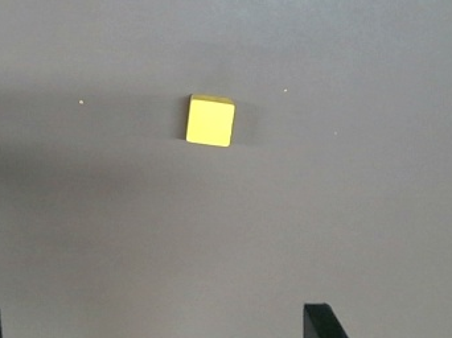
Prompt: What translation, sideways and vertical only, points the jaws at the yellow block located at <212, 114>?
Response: 0.042 metres right; 0.029 metres up

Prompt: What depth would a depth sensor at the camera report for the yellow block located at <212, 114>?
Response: 0.566 metres

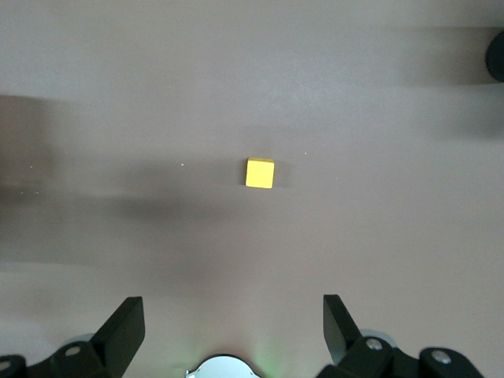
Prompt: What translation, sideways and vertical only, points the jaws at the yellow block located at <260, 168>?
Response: 0.026 metres right; 0.052 metres up

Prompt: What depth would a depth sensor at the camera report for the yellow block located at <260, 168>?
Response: 0.557 metres

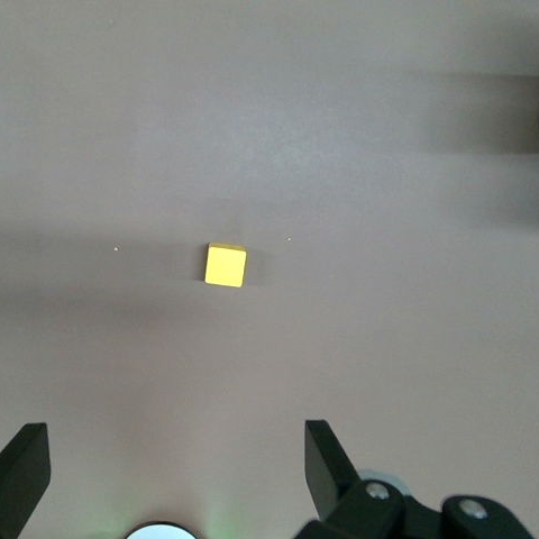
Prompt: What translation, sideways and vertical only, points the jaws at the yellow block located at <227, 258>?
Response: 0.042 metres right; 0.029 metres up

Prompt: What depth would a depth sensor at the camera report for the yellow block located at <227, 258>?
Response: 0.566 metres

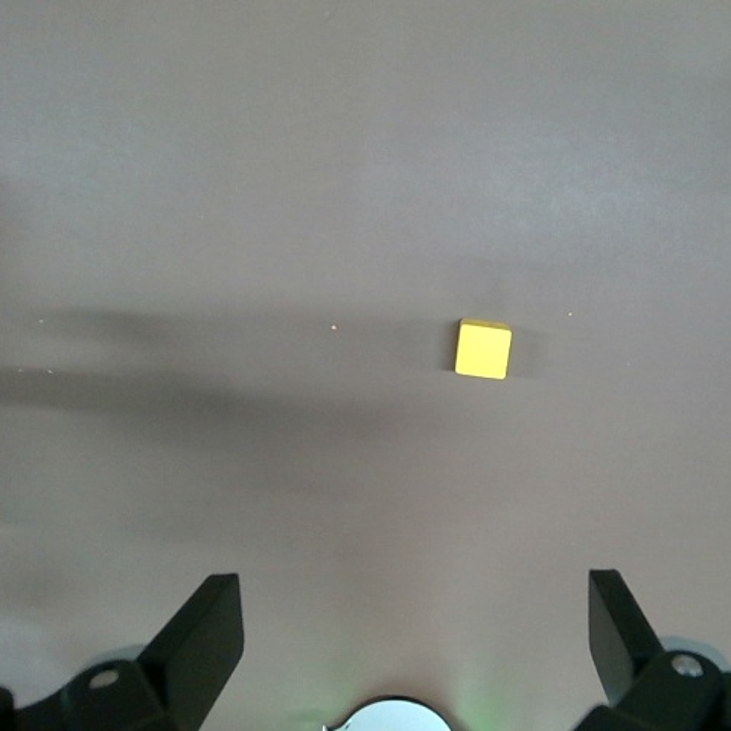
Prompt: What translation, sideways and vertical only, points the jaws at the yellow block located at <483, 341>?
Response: 0.042 metres right; 0.038 metres up

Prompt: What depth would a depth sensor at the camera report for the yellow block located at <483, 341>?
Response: 0.564 metres

